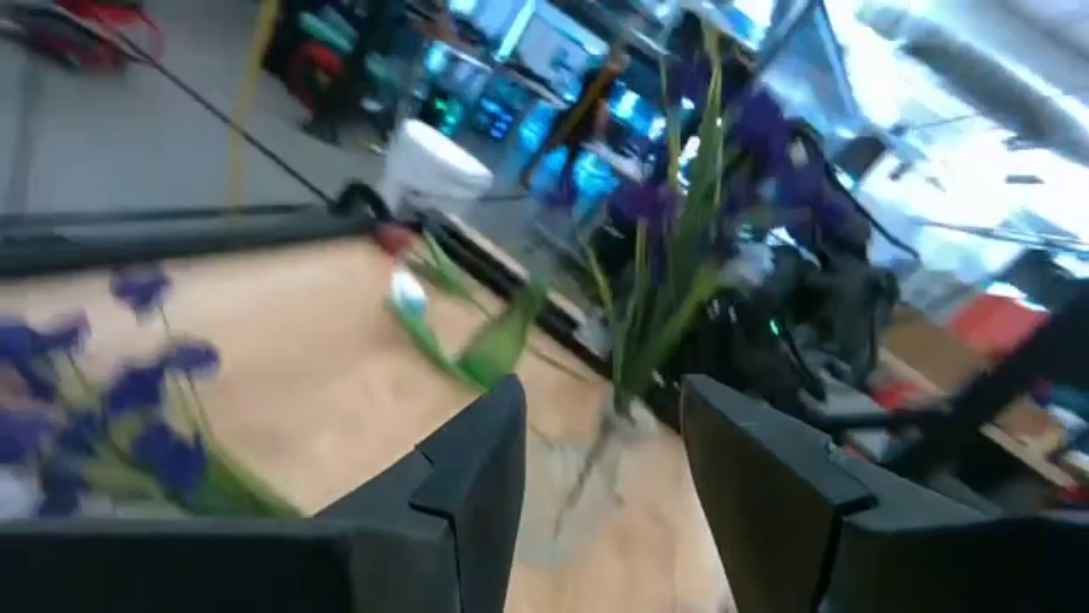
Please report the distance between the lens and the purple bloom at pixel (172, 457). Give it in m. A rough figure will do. Estimated at 0.27 m.
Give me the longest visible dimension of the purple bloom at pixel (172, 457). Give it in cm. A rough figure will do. Roughly 4 cm at its longest.
